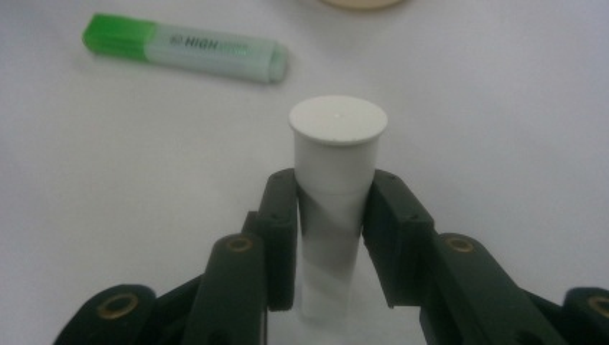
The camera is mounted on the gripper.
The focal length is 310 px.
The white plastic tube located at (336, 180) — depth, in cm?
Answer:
7.9 centimeters
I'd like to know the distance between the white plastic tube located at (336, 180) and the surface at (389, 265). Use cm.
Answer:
2.4 centimeters
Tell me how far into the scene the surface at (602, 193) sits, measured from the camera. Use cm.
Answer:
16.6 centimeters
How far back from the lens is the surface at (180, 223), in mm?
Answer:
158 millimeters
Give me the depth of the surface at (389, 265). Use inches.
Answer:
3.0 inches
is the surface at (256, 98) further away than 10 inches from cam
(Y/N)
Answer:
N
